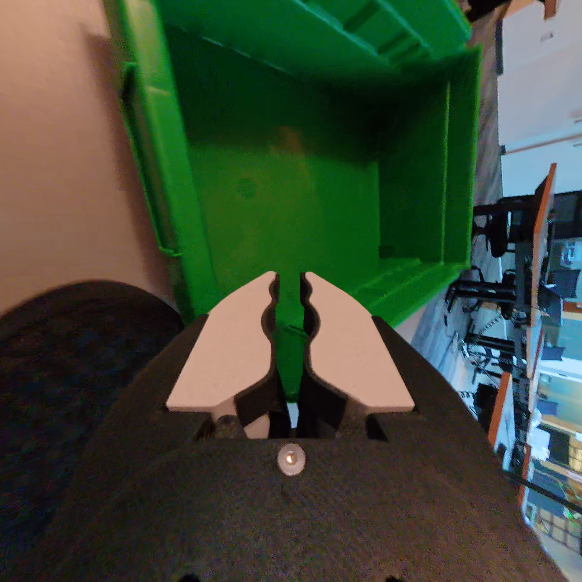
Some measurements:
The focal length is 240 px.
[request] what's the real distance point (82, 138) to point (581, 147)
A rough figure will do.
[reply] approximately 218 inches
[request] From this vantage point, how far off is point (331, 54)? A rough figure will do.
[reply] approximately 8 inches
[request] Estimate how far from the lens point (369, 481) is. A rough figure will do.
[reply] approximately 2 inches
[request] Say how far point (331, 54) is from point (320, 3). A rough figure will do.
[reply] approximately 2 inches
[request] What's the z-distance of point (255, 73) from the camera? A rough figure will do.
[reply] approximately 7 inches
[request] Which is at less depth: point (581, 147) or point (320, 3)?
[reply] point (320, 3)
[request] Check which of point (554, 109) and point (82, 138) is farther from the camera.
[reply] point (554, 109)
